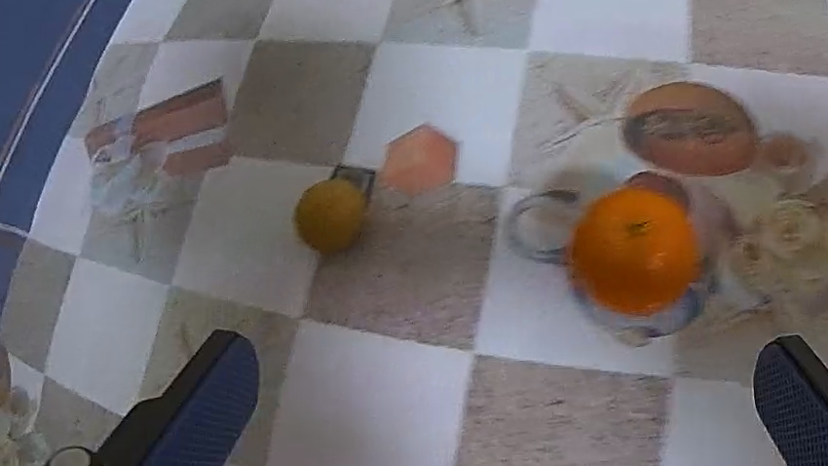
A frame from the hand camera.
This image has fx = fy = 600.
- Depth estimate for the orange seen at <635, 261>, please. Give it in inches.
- Maybe 6.7 in.
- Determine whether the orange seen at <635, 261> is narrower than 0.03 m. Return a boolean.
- false
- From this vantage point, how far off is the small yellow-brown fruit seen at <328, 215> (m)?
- 0.203 m from the camera.
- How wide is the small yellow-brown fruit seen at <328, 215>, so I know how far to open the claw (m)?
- It's about 0.028 m across.
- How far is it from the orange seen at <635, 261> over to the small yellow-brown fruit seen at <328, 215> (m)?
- Just about 0.105 m.
